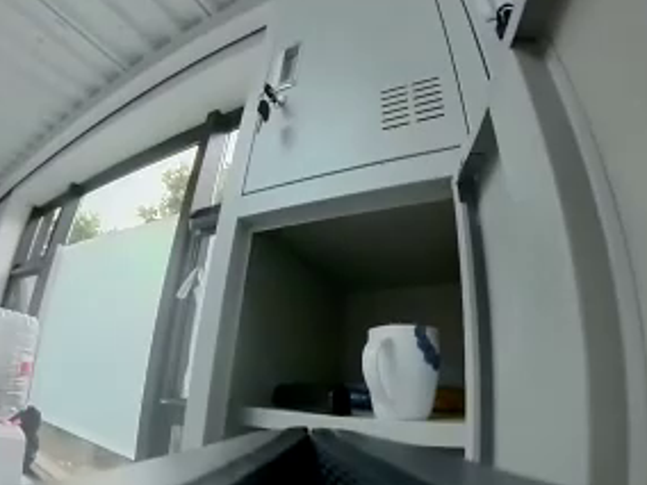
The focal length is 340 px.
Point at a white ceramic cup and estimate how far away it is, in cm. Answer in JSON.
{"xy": [399, 370], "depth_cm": 31.4}
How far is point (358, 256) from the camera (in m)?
0.491
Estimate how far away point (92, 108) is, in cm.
201.4
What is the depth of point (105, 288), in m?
1.868
